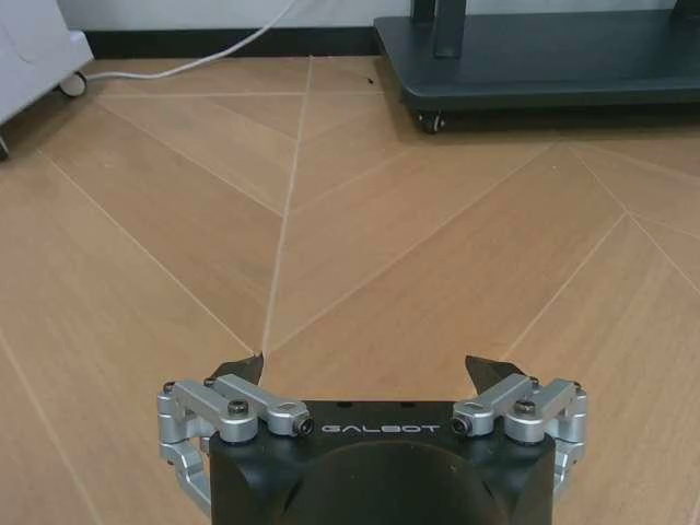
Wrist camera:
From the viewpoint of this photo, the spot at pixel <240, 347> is 28.0 centimeters away.
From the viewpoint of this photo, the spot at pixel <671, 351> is 27.4 centimeters away.
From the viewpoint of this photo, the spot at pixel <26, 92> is 45.6 centimeters away.
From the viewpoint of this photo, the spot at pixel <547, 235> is 36.1 centimeters away.
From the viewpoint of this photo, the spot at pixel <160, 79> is 66.0 centimeters away.
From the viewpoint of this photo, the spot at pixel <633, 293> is 31.1 centimeters away.
